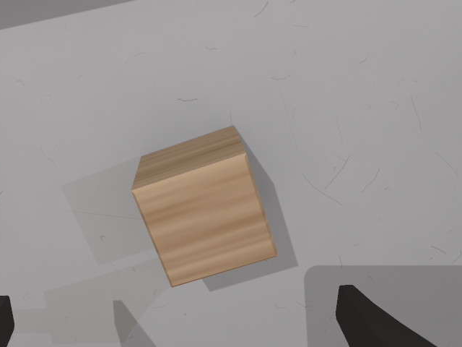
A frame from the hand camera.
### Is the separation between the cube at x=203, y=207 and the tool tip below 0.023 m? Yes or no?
No.

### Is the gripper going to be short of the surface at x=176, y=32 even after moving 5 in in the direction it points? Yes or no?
No.

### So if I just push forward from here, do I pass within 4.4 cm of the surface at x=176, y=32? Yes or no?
No.

